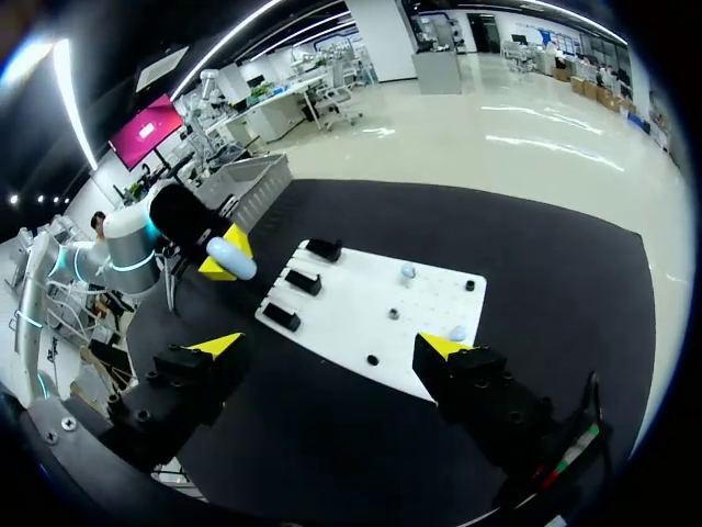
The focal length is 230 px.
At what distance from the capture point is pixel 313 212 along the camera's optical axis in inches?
17.94

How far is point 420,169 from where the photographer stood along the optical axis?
167.7cm

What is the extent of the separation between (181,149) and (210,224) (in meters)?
4.710

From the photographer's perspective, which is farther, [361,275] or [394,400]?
[361,275]

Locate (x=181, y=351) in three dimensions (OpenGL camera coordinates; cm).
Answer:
(-5.7, -3.5, -6.5)

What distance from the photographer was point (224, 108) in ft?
8.806

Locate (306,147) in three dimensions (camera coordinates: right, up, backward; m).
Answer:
(-0.409, 1.425, -2.801)

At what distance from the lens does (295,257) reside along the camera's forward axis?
1.262 feet

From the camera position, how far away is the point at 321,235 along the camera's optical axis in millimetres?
403

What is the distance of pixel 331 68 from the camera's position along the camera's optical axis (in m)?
2.492

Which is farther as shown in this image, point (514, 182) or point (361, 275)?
point (514, 182)

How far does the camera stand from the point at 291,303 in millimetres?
329

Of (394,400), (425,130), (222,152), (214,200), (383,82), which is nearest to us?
(394,400)

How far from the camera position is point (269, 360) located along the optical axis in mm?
286

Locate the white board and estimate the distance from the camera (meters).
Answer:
(351, 302), 0.297 meters

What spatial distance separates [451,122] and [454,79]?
4.922 ft

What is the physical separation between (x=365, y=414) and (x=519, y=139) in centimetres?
249.4

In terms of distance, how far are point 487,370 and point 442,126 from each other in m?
2.646
